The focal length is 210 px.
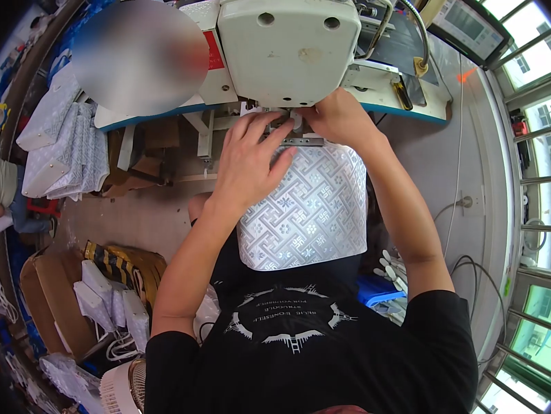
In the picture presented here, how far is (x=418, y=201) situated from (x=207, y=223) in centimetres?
32.0

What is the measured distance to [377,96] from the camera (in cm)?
48.2

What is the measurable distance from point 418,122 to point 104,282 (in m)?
1.666

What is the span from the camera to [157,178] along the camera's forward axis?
1.046m

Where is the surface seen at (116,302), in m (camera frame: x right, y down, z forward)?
(-0.900, 0.523, 0.862)

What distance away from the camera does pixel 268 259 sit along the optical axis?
13.20 inches

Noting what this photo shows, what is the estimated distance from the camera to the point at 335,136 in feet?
0.899

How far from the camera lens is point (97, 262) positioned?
86.8cm

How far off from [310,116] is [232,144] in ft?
0.416

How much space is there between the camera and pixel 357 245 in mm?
425

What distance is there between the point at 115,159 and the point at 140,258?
24.05 inches

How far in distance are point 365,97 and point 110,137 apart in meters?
0.851

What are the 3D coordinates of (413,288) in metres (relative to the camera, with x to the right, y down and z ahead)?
(0.219, 0.129, 0.271)

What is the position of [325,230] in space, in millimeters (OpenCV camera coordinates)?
(88, 41, 366)

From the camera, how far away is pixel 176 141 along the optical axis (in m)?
0.979

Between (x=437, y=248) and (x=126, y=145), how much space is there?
0.975 m

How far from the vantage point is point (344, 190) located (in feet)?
1.208

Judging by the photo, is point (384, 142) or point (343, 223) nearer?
point (384, 142)

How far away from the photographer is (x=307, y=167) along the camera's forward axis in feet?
1.132
